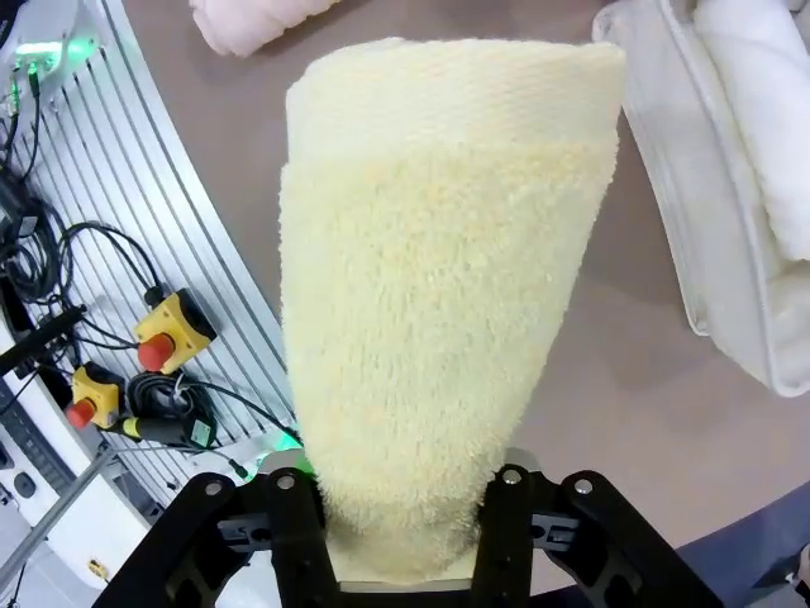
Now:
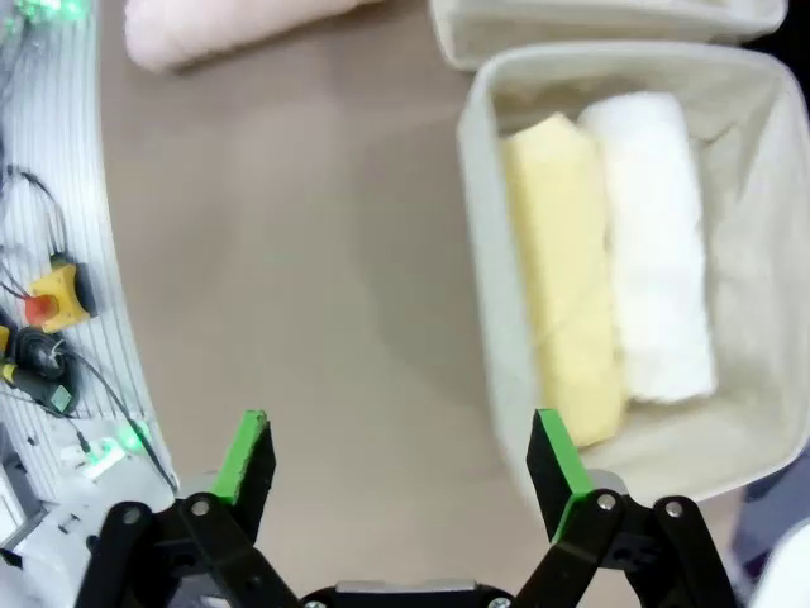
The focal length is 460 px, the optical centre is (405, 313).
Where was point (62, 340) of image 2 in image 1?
[182, 374]
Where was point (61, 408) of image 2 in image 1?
[203, 443]
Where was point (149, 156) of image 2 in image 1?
[259, 147]
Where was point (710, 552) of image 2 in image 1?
on the gripper
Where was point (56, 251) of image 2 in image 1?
[147, 287]
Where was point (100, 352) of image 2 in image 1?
[230, 371]
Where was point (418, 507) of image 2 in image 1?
[625, 416]
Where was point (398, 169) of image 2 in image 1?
hidden
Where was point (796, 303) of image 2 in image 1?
out of view
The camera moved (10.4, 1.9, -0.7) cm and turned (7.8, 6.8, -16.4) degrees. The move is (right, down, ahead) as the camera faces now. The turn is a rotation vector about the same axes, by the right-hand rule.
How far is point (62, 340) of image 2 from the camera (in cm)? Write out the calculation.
Same point in image 1: (182, 374)
Lens distortion: too large to triangulate
Depth by eye ~ 54.6 cm
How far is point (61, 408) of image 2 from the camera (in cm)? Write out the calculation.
Same point in image 1: (203, 443)
Lens distortion: too large to triangulate
Depth by eye ~ 52.5 cm
